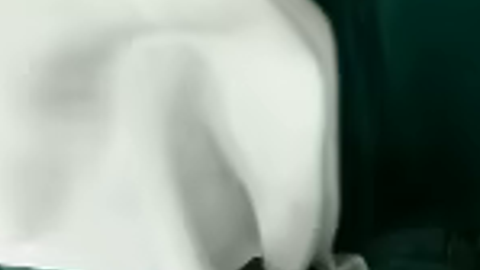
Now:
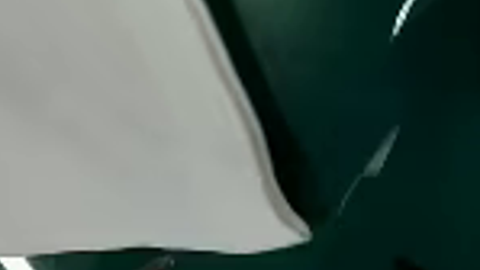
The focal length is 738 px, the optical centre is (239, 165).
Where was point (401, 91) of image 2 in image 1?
out of view
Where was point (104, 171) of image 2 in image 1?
[228, 222]
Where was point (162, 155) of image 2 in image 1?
[307, 214]
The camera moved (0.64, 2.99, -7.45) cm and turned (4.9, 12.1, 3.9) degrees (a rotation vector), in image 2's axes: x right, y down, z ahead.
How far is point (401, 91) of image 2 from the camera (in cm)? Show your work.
Same point in image 1: out of view, so can't triangulate
Estimated depth ≈ 21.9 cm
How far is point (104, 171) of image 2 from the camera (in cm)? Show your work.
Same point in image 1: (228, 222)
Lens distortion: small
Corrected for the turn = (228, 222) rotated by (-4.9, -12.1, -3.9) degrees = (75, 295)
Disparity in y = 295 - 171 = 124 px
Pixels from centre = 295 - 165 = 130 px
Depth = (focal length × move down - pixels from centre × move ahead) / disparity = (738 × 2.99 - 130 × (-7.45)) / 124 = (2206.62 - (-968.5)) / 124 = 3175.12 / 124 = 25.6 cm
